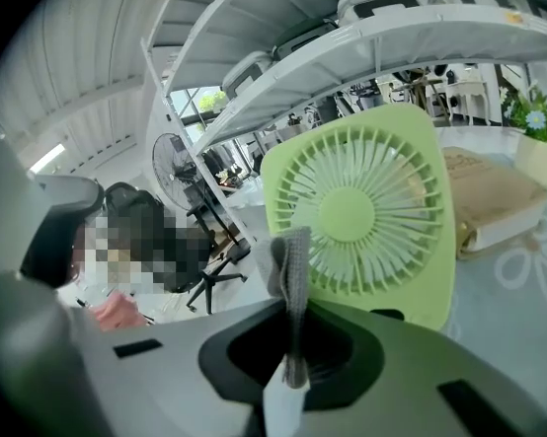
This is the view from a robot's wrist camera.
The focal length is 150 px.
- distance from camera to the small light-green fan near 362,214? In centimetres, please. Return JSON.
- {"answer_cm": 7.9}
- distance from camera to the surface at 268,315? In centimetres, please. Return JSON.
- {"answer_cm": 7.6}
- distance from camera to the surface at 359,114? In centimetres, please. Return JSON.
- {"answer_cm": 7.4}
- distance from camera to the surface at 381,172? In centimetres, please. Return JSON.
- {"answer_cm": 7.1}
